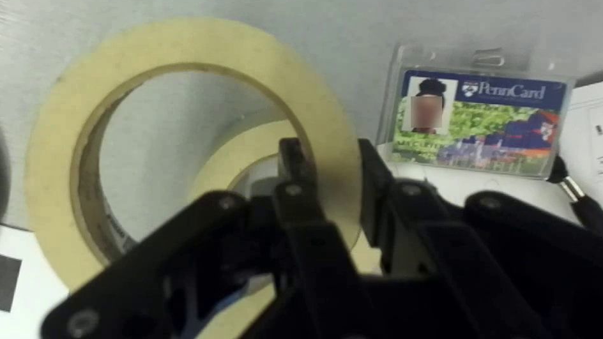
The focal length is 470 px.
In the image, should the masking tape at 224,47 move up or down to reach the ID card at 480,120?
[A] down
[B] up
-> A
Would the ID card at 480,120 be narrow enough to fit between fingers spread 8 cm apart?
[A] No
[B] Yes
-> B
State whether the masking tape at 224,47 lies to the right or left of the ID card at 480,120 as seen in the image.
[A] left
[B] right
-> A
Thinking about the ID card at 480,120, would the masking tape at 224,47 need to go farther away from the camera or closer to the camera to end up in the same spot?
[A] closer
[B] farther
-> B
